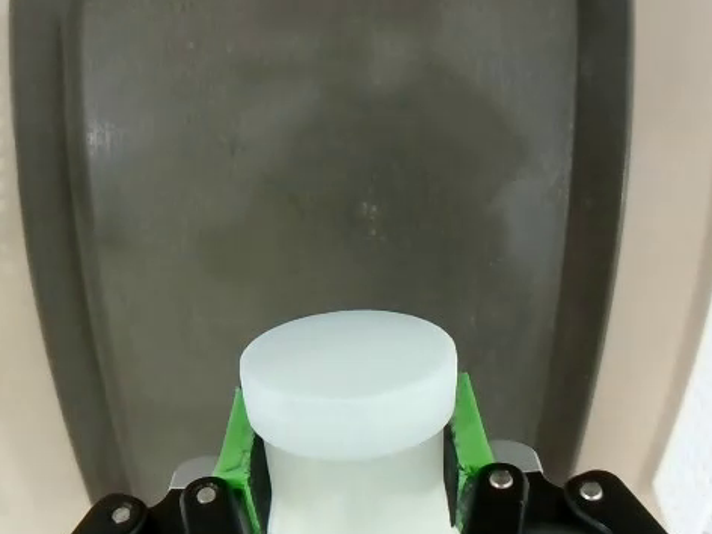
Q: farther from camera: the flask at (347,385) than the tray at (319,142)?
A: No
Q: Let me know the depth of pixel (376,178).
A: About 251 millimetres
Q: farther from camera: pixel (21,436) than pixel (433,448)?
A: Yes
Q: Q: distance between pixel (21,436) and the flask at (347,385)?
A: About 319 millimetres
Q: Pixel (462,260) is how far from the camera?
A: About 260 millimetres
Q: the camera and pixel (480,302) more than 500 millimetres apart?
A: No
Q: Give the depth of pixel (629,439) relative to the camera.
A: About 287 millimetres
